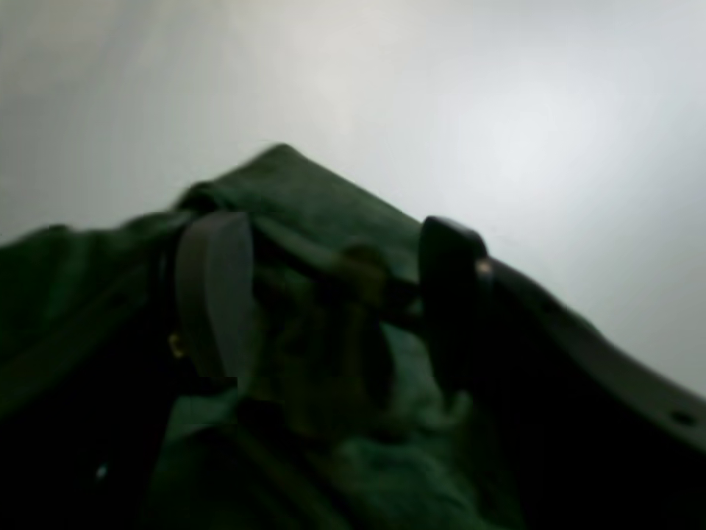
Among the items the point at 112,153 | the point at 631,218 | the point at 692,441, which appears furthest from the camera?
the point at 631,218

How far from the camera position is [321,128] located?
13.0cm

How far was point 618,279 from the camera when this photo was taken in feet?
0.531

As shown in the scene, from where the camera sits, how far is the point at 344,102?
0.132m

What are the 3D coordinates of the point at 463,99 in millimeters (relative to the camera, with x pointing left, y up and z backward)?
(-39, 59, -144)

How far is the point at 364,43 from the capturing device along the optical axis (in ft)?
0.441

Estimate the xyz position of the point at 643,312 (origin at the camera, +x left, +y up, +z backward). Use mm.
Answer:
(-115, -19, -165)

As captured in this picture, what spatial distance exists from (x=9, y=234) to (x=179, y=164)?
4.9 cm

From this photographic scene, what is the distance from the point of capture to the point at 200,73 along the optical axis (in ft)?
0.393

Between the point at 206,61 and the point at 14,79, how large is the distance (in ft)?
0.171

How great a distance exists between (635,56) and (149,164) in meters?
0.189

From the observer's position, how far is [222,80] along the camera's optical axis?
0.121 m

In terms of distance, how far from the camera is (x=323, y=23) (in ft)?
0.429

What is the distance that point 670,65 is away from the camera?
0.563ft

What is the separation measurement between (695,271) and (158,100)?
0.214 meters

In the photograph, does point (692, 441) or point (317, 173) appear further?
point (317, 173)

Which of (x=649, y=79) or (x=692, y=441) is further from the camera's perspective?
(x=649, y=79)
